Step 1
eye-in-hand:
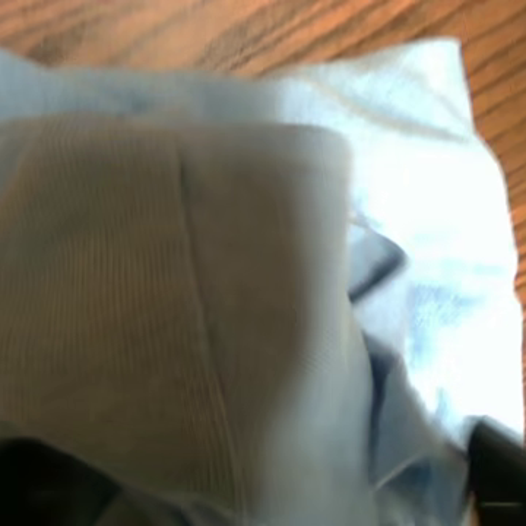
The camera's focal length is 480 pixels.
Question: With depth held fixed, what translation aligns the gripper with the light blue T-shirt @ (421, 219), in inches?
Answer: 1.9 inches to the right, then 0.6 inches up

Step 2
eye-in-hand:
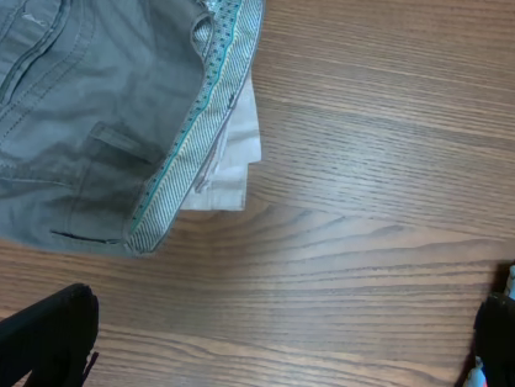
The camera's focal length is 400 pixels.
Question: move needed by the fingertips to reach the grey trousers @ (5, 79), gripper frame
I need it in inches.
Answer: 7.0 inches to the left, then 0.5 inches up, then 6.9 inches forward

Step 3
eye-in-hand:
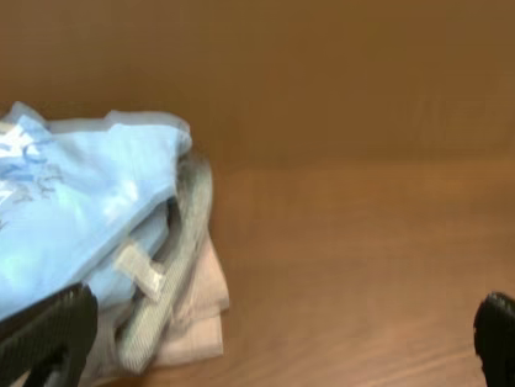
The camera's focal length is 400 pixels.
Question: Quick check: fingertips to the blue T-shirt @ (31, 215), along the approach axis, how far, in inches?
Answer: 7.0 inches

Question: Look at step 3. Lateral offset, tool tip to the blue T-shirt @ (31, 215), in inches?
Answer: 7.6 inches to the left

